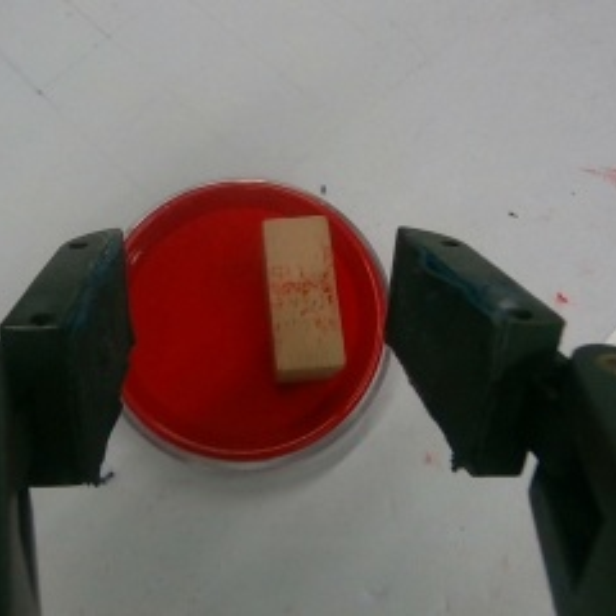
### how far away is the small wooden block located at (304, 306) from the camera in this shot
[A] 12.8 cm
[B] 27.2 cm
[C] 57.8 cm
[A]

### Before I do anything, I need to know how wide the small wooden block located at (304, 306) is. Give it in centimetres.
1.5 cm

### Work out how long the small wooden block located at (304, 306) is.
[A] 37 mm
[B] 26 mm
[A]

